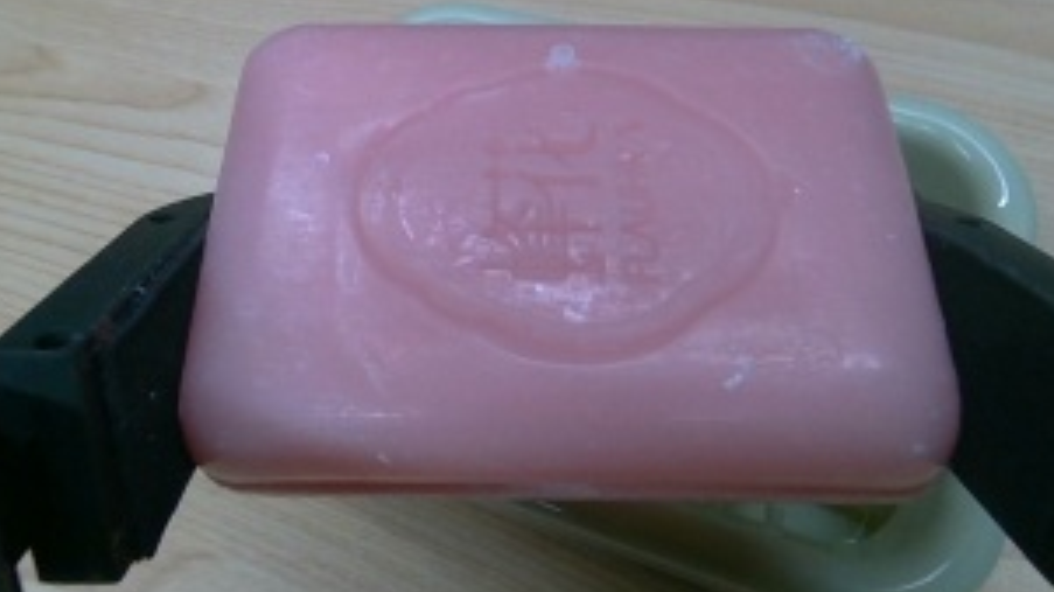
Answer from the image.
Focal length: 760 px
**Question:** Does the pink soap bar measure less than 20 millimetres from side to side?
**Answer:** No.

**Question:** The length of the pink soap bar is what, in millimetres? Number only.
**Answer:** 73

